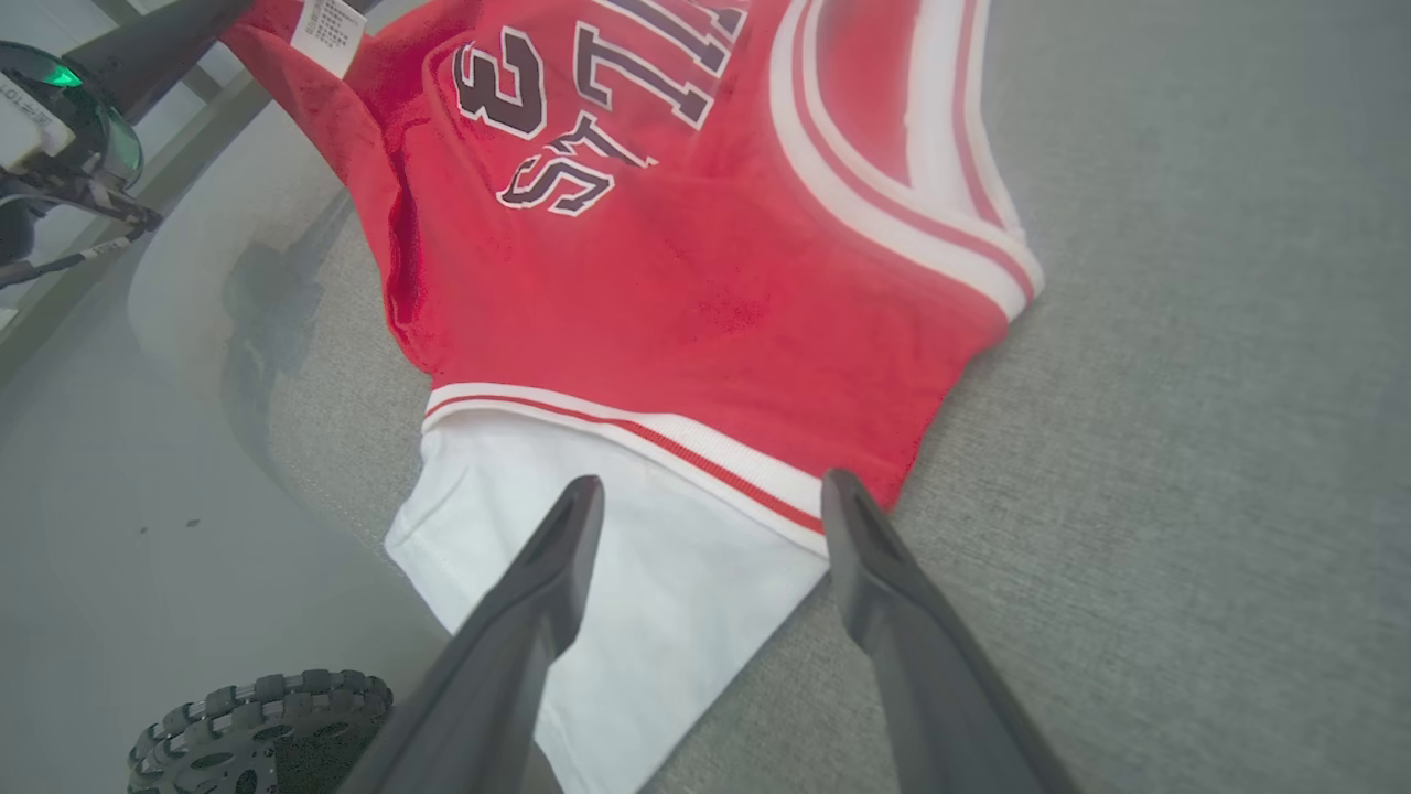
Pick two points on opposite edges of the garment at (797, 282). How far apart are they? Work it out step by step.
True size ≈ 19.2 cm
Edges: (429, 400), (1014, 213)
Size in the image = sqrt((1014 - 429)^2 + (400 - 213)^2) = 614 px
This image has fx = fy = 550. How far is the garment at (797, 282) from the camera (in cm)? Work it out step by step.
Depth = focal length * true size / size in the image = 550 * 19.2 / 614 = 17.2 cm
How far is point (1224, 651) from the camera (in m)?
0.10
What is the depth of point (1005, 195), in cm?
14.9
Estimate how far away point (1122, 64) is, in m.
0.16
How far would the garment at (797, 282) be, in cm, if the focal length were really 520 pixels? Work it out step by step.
Depth = focal length * true size / size in the image = 520 * 19.2 / 614 = 16.3 cm
